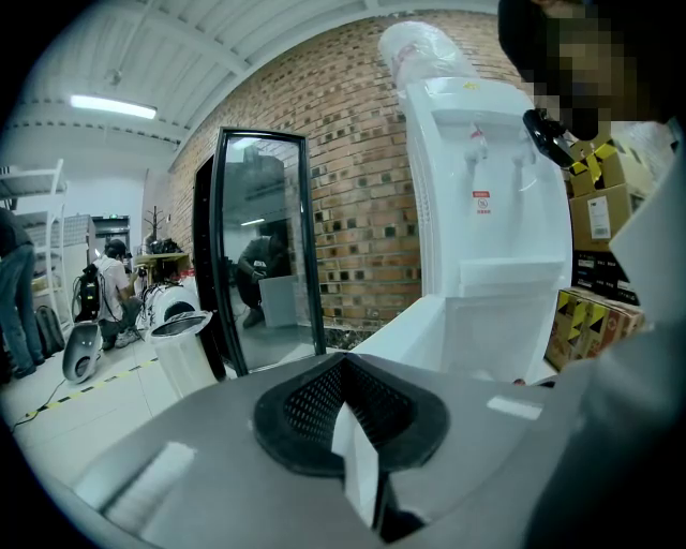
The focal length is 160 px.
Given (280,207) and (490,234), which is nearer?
(490,234)

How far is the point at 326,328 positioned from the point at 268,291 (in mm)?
388

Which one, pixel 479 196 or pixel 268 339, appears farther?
pixel 268 339

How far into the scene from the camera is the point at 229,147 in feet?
1.500

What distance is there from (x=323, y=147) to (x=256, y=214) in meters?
0.522

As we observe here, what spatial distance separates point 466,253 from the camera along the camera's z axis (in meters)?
0.236

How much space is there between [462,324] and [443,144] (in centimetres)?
32.6

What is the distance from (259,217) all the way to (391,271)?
22.65 inches

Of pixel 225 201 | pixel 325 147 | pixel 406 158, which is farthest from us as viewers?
pixel 325 147

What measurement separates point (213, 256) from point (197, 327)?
0.256 meters

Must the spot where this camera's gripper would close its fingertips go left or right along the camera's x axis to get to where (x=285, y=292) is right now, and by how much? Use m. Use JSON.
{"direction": "left", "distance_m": 0.233}

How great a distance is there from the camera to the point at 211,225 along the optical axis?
44.4 cm

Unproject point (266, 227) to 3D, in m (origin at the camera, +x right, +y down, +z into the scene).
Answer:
(-0.287, -0.173, 0.569)

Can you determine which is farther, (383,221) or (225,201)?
(383,221)

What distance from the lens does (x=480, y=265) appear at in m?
0.212

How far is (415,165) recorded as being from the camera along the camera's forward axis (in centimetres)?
36.6

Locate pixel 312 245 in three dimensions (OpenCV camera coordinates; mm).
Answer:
(-117, -111, 624)

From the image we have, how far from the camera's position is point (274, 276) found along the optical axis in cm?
59.6

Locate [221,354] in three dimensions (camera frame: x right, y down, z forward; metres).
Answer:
(-0.560, 0.377, 0.600)

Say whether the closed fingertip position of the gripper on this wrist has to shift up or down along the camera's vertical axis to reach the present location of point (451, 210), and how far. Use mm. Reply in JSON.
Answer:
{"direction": "up", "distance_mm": 158}

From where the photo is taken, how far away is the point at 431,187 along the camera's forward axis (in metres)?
0.241

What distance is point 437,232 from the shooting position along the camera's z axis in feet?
0.808

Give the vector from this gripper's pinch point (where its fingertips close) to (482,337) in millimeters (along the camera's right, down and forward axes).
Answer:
(246, 63, 117)

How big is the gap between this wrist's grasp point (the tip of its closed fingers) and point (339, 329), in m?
0.732

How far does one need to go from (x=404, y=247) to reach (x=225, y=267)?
68.4cm

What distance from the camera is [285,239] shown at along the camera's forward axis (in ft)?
2.003

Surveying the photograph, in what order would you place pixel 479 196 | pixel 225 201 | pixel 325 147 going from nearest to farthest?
pixel 479 196, pixel 225 201, pixel 325 147
